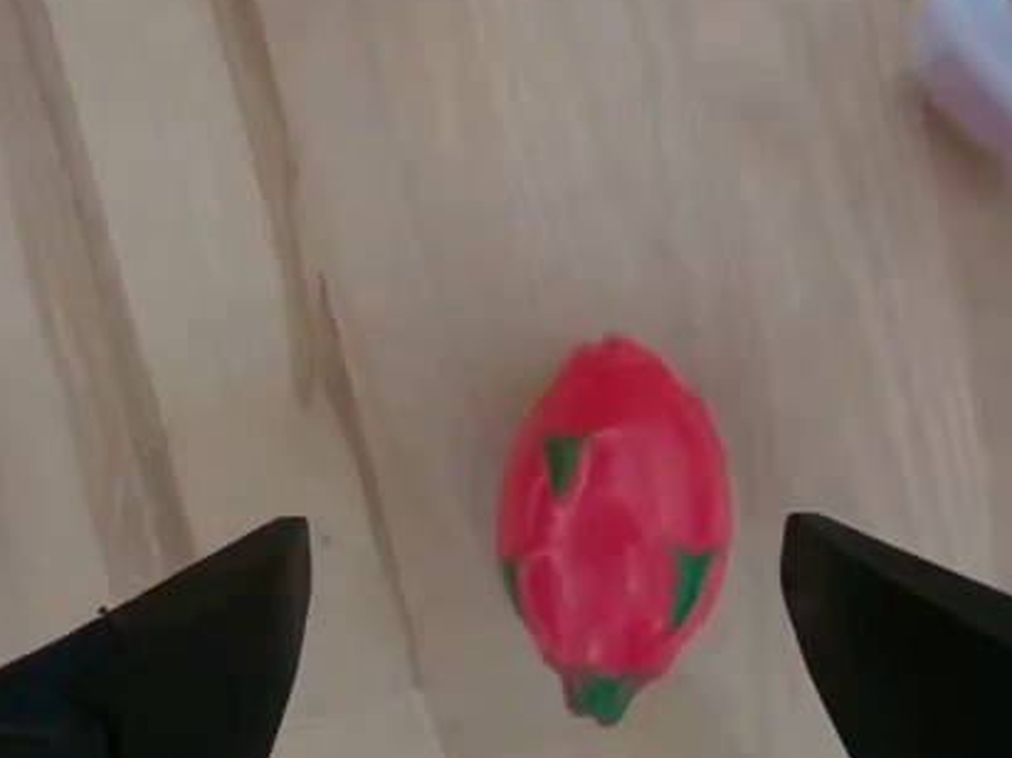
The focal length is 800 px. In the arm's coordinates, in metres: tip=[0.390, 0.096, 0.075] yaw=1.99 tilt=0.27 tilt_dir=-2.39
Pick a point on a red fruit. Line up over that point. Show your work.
Red fruit: at (615, 524)
Spot straight below the gripper: (544, 489)
Gap right in the picture ≈ 0.013 m
Gap up in the picture ≈ -0.006 m
Picture right, in the arm's axes = (cos(yaw), sin(yaw)) = (cos(1.99), sin(1.99)) = (-0.407, 0.913)
Picture up, in the arm's axes = (-sin(yaw), cos(yaw)) = (-0.913, -0.407)
Move = gap right · picture right + gap up · picture up = 0.013 · (-0.407, 0.913) + (-0.006) · (-0.913, -0.407) = (0.000, 0.014) m
New position = tip + move = (0.390, 0.096) + (0.000, 0.014) = (0.390, 0.110) m
Distance to move = √(0.000² + 0.014²) = 0.014 m
Already lined up (within 0.02 m)? 0.014 < 0.02, so yes
